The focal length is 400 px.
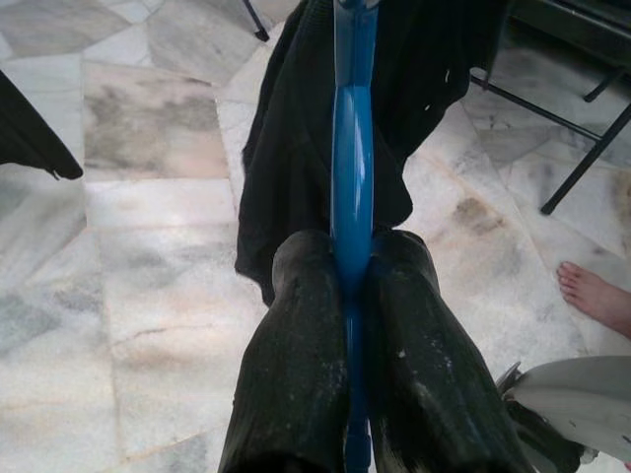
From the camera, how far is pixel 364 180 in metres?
0.084

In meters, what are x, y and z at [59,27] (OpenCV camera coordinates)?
(-0.653, -0.526, 1.006)

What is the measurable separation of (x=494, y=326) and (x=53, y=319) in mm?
832

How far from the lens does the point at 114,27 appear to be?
102.1 cm

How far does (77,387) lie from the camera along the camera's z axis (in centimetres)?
67.0

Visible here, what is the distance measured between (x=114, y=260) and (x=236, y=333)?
0.913 ft

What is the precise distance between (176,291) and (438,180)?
0.614 meters

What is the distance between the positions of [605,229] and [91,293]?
3.615ft

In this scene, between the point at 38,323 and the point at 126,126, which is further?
the point at 126,126

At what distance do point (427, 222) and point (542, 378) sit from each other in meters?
0.560

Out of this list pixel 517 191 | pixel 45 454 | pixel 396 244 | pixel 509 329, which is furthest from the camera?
pixel 517 191

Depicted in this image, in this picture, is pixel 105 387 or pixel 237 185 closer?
pixel 105 387

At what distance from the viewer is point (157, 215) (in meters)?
0.818

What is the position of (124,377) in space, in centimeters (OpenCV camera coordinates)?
(-33.2, 24.7, 68.3)

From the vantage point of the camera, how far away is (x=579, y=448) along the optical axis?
0.329m

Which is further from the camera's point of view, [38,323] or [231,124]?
[231,124]

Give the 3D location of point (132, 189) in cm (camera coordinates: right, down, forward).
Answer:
(-39.0, -9.5, 83.8)

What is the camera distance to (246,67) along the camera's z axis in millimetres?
996

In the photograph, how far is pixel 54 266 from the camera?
0.755 m

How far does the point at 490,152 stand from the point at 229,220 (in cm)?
64.2

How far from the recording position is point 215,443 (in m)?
0.659

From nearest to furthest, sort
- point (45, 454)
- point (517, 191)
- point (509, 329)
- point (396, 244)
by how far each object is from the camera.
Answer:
point (396, 244), point (45, 454), point (509, 329), point (517, 191)

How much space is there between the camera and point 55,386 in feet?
2.189
